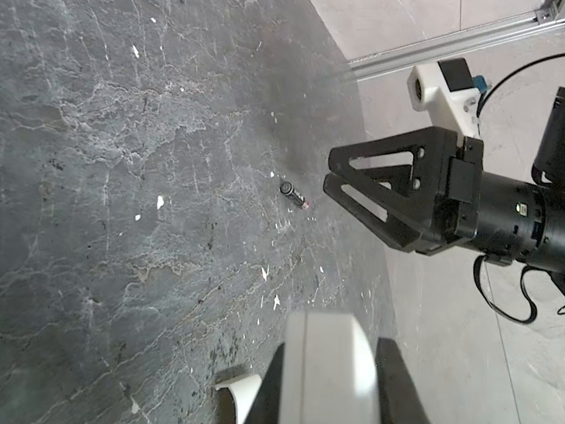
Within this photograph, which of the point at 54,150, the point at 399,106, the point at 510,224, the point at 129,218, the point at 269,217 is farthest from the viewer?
the point at 399,106

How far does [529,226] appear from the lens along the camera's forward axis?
26.9cm

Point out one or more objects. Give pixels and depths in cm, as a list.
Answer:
- remote control [294,195]: 35.2 cm

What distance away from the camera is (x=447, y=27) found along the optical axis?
727 millimetres

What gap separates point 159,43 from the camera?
0.22 meters

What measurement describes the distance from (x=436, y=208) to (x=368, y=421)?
216 mm

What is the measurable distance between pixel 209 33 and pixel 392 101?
64.0cm

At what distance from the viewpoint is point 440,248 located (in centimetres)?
29.6

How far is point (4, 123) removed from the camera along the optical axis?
0.14m

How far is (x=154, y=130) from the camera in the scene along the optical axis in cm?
20.9

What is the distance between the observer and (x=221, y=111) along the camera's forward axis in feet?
0.89

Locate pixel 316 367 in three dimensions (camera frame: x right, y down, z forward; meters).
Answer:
(0.007, 0.025, 0.076)

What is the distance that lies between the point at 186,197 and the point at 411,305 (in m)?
0.68

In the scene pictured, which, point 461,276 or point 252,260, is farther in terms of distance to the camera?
point 461,276

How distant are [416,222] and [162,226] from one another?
0.15 m

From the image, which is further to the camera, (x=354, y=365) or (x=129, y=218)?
(x=129, y=218)

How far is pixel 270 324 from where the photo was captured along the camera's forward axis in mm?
296

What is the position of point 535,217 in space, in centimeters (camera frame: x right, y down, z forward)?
(17.9, 0.4, 26.9)
